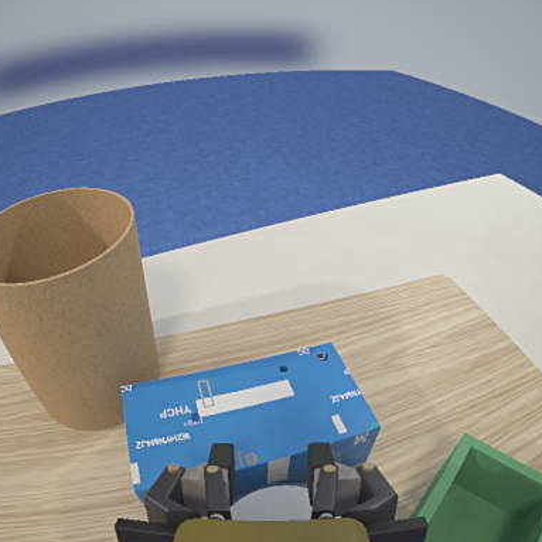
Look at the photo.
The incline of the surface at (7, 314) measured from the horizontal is 89 degrees.
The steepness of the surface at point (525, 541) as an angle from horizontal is 90 degrees.
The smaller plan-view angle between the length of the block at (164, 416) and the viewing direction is 71 degrees.
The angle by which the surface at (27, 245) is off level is 89 degrees.
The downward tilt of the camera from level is 37 degrees.
